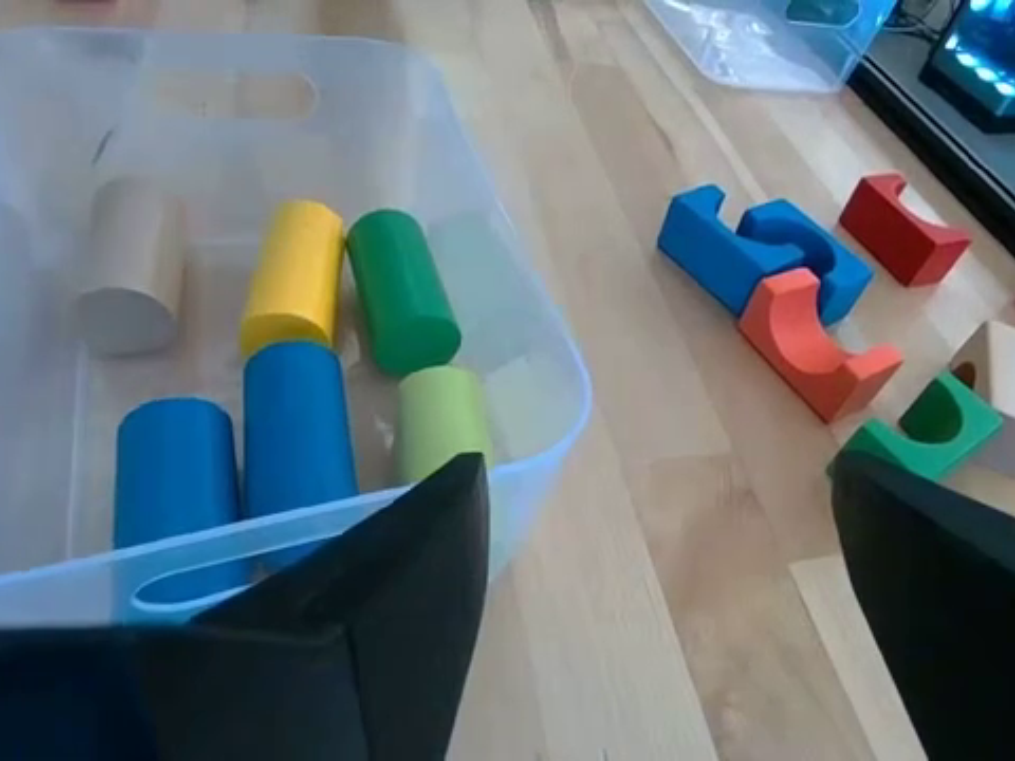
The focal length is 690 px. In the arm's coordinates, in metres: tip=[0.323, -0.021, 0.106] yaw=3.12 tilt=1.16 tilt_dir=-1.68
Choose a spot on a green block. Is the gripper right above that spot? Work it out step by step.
Green block: at (950, 421)
Spot straight below the gripper: (563, 735)
Offset right in the image: about 0.144 m
Offset up in the image: about 0.116 m
Image right, in the arm's axes = (cos(yaw), sin(yaw)) = (cos(3.12), sin(3.12)) = (-1.000, 0.022)
Image up, in the arm's axes = (-sin(yaw), cos(yaw)) = (-0.022, -1.000)
Move = offset right * image right + offset up * image up = 0.144 * (-1.000, 0.022) + 0.116 * (-0.022, -1.000) = (-0.147, -0.113) m
Goal = tip + move = (0.323, -0.021) + (-0.147, -0.113) = (0.176, -0.134) m
Length of the move = sqrt((-0.147)^2 + (-0.113)^2) = 0.185 m
Lined up (within 0.02 m)? 0.185 >= 0.02, so no
